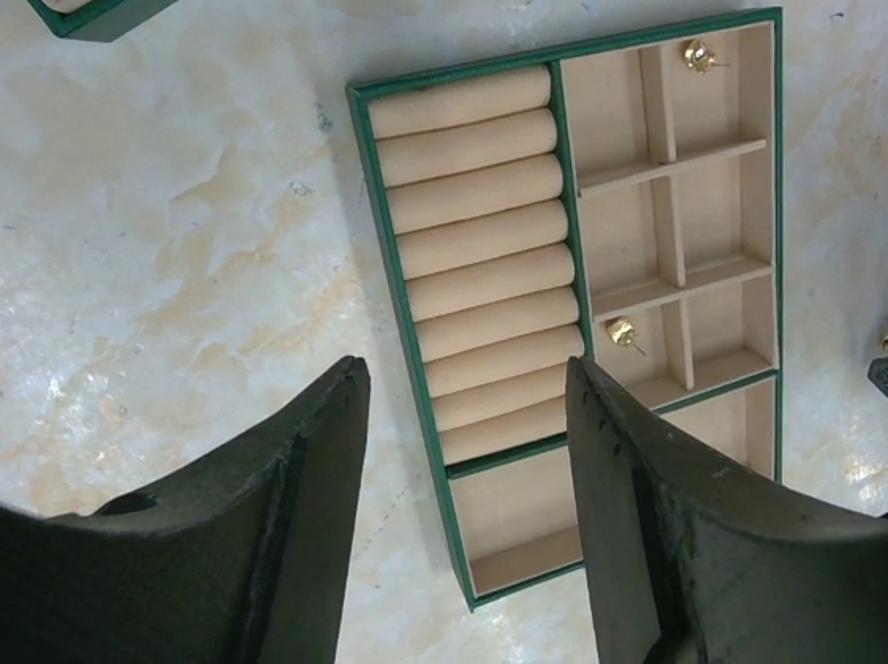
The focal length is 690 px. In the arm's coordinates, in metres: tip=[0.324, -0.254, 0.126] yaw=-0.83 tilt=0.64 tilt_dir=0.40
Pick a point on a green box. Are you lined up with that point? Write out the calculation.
Green box: pixel (665, 119)
Spot straight below the gripper: (400, 272)
Gap right in the picture ≈ 0.098 m
Gap up in the picture ≈ 0.051 m
Picture right, in the arm's axes = (cos(yaw), sin(yaw)) = (cos(-0.83), sin(-0.83)) = (0.675, -0.738)
Picture up, in the arm's axes = (-sin(yaw), cos(yaw)) = (0.738, 0.675)
Move = gap right · picture right + gap up · picture up = 0.098 · (0.675, -0.738) + 0.051 · (0.738, 0.675) = (0.104, -0.038) m
Target = tip + move = (0.324, -0.254) + (0.104, -0.038) = (0.428, -0.292) m
Distance to move = √(0.104² + (-0.038)²) = 0.111 m
Lined up (within 0.02 m)? 0.111 ≥ 0.02, so no
